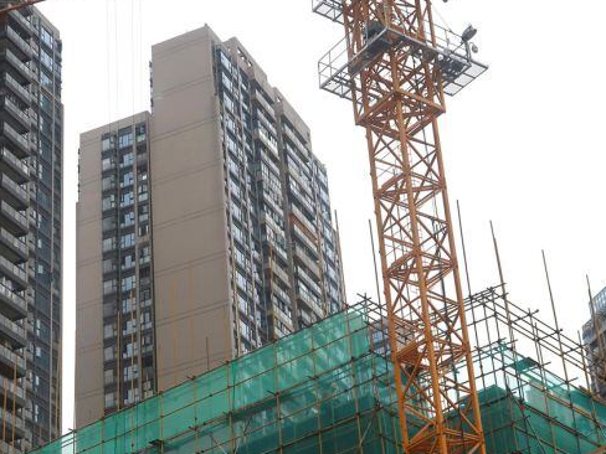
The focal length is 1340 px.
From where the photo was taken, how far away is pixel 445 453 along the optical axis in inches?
980

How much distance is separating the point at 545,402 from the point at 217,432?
6681 mm

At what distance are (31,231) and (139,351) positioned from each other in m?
7.64

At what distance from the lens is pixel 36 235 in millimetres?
59980

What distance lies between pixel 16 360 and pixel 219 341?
321 inches

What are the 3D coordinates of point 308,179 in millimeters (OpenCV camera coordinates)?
(317, -2686, 75716)

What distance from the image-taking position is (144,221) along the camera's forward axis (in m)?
68.6

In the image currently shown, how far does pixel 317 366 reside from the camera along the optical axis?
1061 inches

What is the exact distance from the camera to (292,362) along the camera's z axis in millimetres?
27135

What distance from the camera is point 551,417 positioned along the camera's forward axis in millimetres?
26001

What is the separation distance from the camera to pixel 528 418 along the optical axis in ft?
84.4

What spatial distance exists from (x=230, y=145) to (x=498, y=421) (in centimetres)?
3970

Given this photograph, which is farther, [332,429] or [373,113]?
[373,113]

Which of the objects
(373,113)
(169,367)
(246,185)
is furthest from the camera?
(246,185)

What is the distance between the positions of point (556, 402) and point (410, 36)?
9351mm

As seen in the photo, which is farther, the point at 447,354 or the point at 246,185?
the point at 246,185

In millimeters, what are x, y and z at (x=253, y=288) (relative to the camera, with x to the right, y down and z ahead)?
(-2234, 2805, 61009)

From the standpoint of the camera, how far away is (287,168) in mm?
72487

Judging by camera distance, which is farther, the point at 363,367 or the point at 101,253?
the point at 101,253

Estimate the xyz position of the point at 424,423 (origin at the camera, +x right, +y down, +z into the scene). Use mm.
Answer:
(2388, 3880, 26286)

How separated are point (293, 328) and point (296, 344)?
38.6 m

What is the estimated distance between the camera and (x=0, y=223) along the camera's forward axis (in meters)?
56.2

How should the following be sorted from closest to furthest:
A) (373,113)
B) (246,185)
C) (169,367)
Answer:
1. (373,113)
2. (169,367)
3. (246,185)
